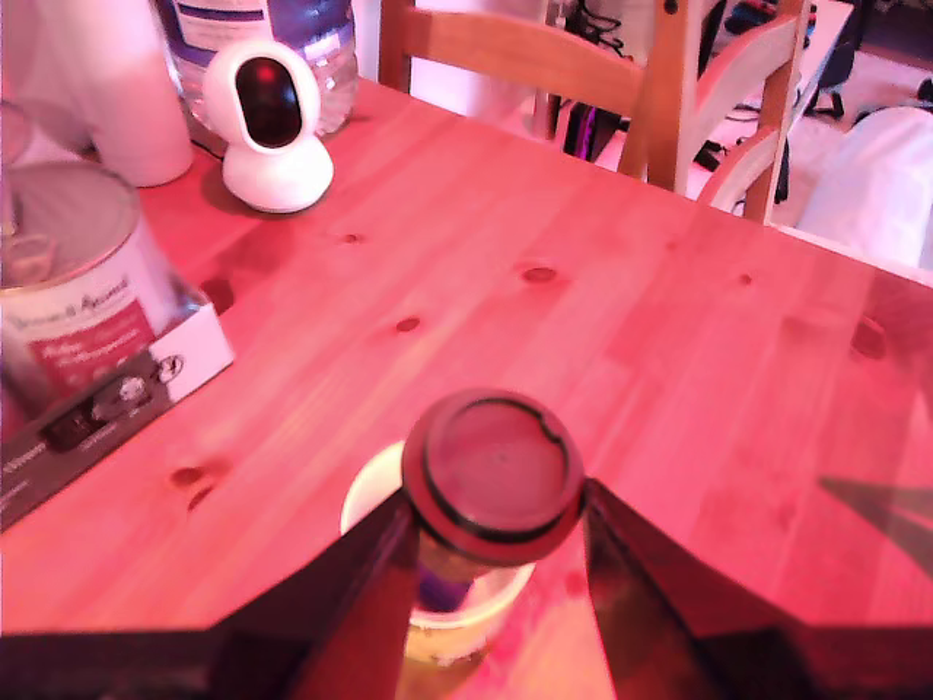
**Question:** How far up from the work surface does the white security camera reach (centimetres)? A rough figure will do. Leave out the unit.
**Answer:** 11

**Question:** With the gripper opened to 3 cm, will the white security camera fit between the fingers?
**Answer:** Nope.

